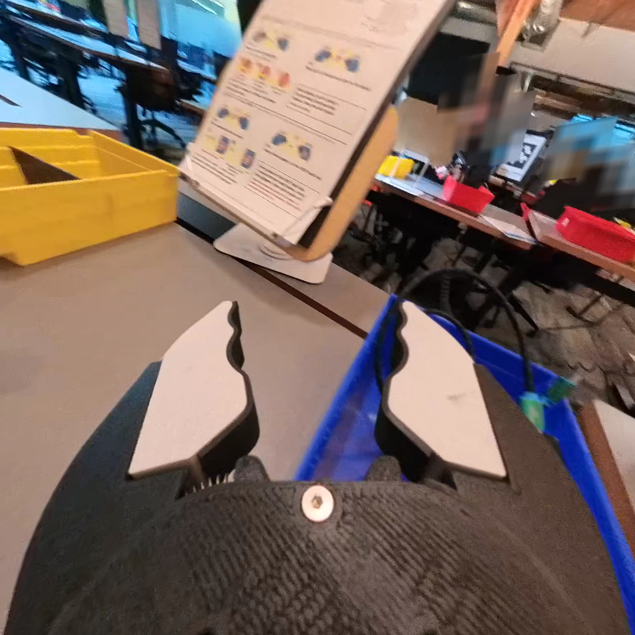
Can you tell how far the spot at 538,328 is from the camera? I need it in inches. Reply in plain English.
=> The camera sees the spot at 538,328 at a depth of 88.3 inches.
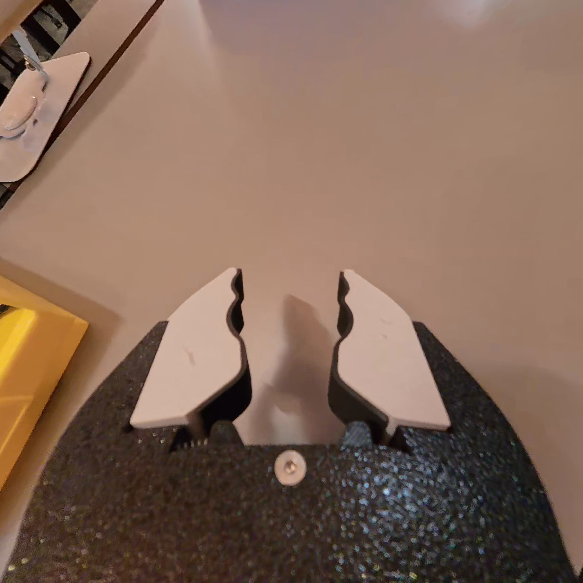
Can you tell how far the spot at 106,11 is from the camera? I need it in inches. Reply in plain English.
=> The camera sees the spot at 106,11 at a depth of 16.2 inches.
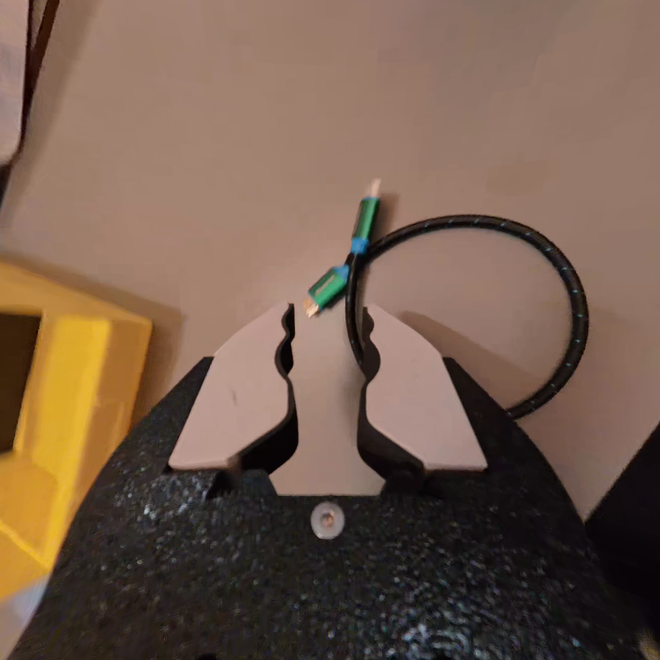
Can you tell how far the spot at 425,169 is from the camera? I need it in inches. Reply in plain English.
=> The camera sees the spot at 425,169 at a depth of 7.0 inches.
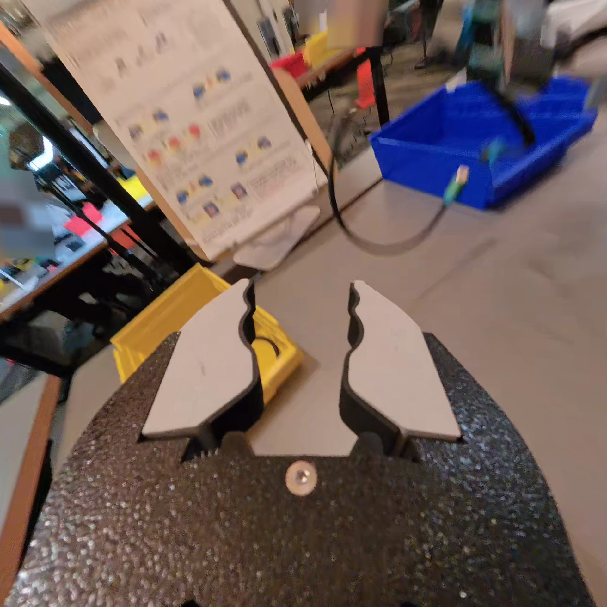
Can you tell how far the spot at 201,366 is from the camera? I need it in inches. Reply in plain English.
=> The camera sees the spot at 201,366 at a depth of 3.0 inches.
